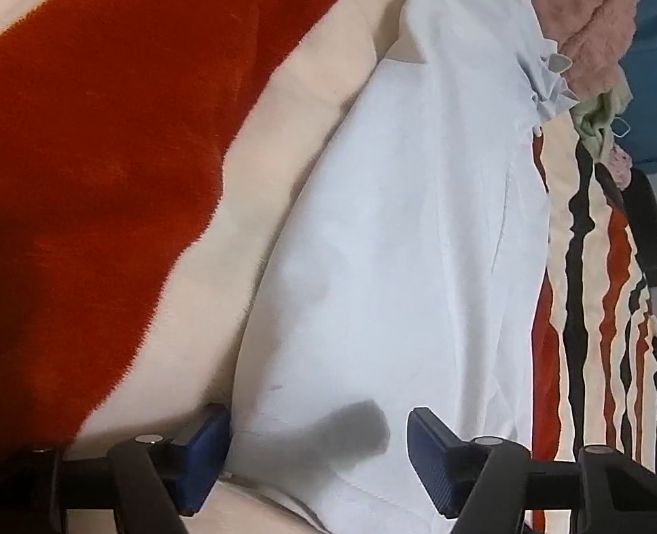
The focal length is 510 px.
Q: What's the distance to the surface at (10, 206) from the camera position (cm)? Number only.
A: 10.2
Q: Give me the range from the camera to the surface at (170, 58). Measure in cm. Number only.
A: 14.4
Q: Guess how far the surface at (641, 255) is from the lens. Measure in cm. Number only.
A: 171.0
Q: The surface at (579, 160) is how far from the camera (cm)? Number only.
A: 75.0
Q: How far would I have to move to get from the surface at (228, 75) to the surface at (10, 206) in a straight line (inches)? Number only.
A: 3.7
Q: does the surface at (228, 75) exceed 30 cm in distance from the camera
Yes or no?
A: no
